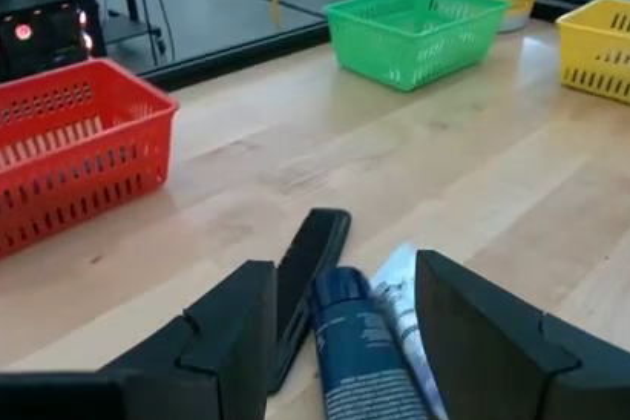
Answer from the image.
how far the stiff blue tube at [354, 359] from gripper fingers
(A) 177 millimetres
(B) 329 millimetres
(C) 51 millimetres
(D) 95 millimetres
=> (D) 95 millimetres
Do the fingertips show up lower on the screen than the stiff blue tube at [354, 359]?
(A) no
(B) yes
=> (A) no
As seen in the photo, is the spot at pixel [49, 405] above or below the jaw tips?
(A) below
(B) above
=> (A) below
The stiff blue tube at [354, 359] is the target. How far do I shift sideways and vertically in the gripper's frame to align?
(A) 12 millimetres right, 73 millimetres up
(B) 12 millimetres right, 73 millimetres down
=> (B) 12 millimetres right, 73 millimetres down
